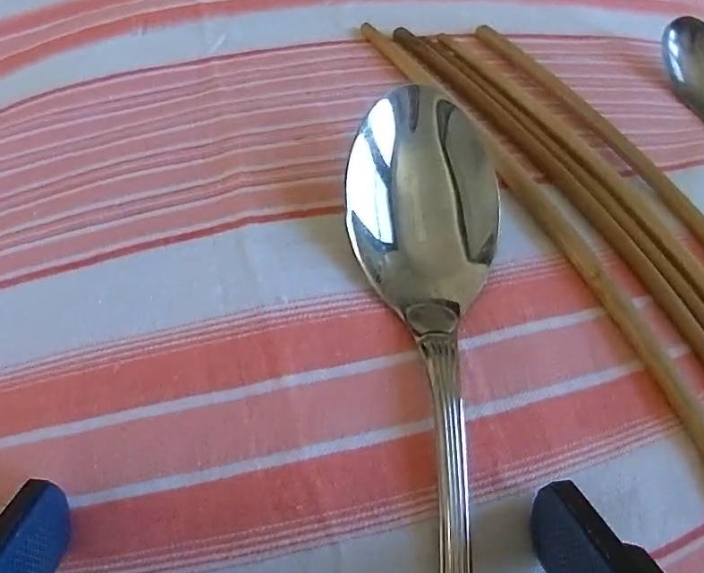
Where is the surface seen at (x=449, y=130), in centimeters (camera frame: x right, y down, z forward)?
(2.5, -3.9, 13.4)

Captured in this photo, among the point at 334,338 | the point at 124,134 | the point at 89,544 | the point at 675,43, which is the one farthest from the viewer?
the point at 675,43

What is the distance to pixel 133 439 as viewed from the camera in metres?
0.109

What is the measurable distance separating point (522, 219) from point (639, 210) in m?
0.040

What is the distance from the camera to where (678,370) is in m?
0.126

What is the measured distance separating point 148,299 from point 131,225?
2.5cm

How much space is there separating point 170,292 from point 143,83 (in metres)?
0.088

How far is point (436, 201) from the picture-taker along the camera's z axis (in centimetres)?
12.9

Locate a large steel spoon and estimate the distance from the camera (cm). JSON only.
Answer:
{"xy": [422, 204], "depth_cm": 12.9}

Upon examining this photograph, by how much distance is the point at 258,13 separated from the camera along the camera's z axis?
0.200m

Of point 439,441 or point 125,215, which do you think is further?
point 125,215

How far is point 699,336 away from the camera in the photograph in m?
0.131

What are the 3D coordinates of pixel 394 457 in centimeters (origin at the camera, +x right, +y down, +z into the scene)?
(0.9, 3.5, 11.2)

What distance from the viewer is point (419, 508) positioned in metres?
0.106

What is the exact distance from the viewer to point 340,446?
112mm

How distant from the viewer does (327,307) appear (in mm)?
130

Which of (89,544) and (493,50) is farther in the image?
(493,50)

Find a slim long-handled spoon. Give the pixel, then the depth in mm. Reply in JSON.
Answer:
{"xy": [696, 68], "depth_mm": 190}

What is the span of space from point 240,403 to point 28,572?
5.7cm
